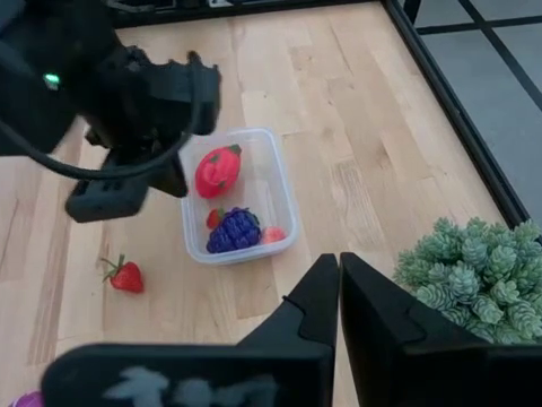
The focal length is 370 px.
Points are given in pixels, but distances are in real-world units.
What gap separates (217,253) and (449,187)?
0.312m

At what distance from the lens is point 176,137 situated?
306 millimetres

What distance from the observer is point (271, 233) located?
415 millimetres

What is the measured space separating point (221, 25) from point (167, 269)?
471mm

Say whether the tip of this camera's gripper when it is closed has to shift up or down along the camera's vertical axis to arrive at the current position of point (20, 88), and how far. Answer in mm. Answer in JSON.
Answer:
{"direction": "up", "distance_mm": 76}

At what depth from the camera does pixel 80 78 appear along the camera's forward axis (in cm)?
25.3

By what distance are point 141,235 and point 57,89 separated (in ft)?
0.894

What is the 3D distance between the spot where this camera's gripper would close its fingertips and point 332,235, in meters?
0.339

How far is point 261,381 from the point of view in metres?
0.035

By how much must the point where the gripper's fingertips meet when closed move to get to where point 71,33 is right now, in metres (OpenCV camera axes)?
(-0.138, -0.121, 0.120)

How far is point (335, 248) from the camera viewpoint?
434 mm

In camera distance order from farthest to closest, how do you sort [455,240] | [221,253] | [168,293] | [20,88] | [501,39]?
[501,39], [168,293], [221,253], [455,240], [20,88]

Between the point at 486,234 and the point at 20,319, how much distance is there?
48.0 cm

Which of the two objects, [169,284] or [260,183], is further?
[260,183]

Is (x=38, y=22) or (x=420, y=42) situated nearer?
(x=38, y=22)

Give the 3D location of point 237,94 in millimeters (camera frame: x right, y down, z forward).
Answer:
(-51, -170, 579)

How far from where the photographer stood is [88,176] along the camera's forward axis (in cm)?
25.6

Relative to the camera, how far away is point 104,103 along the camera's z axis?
270mm

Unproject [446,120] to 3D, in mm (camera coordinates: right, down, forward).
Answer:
(264, -125, 530)

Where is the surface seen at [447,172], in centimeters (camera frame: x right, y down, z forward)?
(24.1, -4.2, 48.1)

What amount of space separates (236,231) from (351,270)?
0.331 meters

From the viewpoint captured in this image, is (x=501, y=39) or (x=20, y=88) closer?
(x=20, y=88)

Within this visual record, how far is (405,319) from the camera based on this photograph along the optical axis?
2.49 inches

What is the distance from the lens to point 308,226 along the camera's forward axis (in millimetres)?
451

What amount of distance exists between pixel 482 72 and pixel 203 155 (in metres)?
1.897

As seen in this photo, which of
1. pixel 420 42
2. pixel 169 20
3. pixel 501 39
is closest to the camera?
pixel 420 42

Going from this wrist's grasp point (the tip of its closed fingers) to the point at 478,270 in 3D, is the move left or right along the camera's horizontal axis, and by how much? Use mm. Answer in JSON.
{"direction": "right", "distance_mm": 150}
